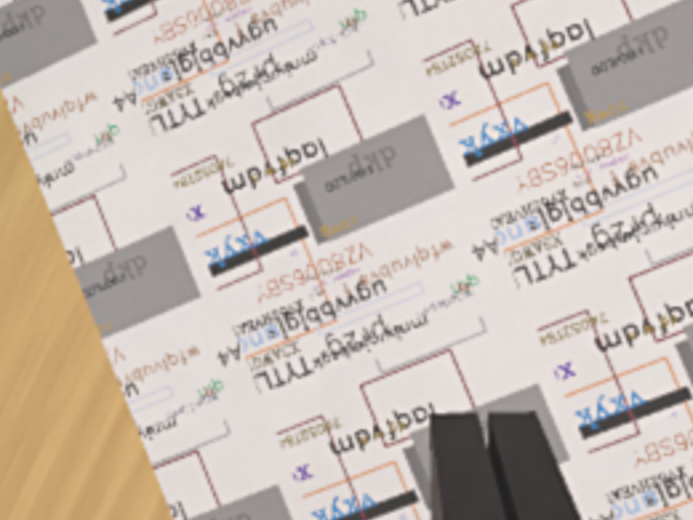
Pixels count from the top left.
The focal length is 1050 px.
Question: the depth at pixel (571, 142), in metres? Tell me briefly.
Answer: The depth is 0.282 m.

Question: Estimate, in the real 3D scene, the distance from pixel (422, 110) to pixel (571, 142). (Unit: metres) Tell me briefly.
Answer: Roughly 0.042 m in a straight line.

Question: Guess how far pixel (542, 30) is from the lens. (Unit: metres) Tell me briefly.
Answer: I'd say 0.281 m.

Question: Pixel (531, 177) is how far from pixel (542, 30), in metres? Tell me briefly.
Answer: ~0.040 m

Question: Quick one: depth of pixel (422, 110), in metres? Tell me briefly.
Answer: Roughly 0.291 m from the viewpoint.

Question: What's the depth to pixel (531, 177), in metres? Tell me briefly.
Answer: About 0.286 m.

